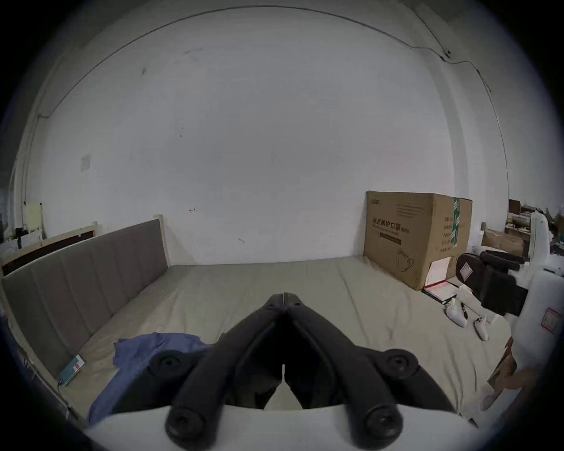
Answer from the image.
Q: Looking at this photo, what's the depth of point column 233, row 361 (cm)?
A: Point column 233, row 361 sits about 4.8 centimeters away.
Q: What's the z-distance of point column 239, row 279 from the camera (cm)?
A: It's roughly 89.2 centimeters from the lens.
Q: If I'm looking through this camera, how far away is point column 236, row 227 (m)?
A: Close to 1.091 meters.
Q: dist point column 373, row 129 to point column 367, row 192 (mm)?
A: Around 514 millimeters.
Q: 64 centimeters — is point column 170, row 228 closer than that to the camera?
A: nope
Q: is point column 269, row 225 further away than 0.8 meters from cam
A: yep
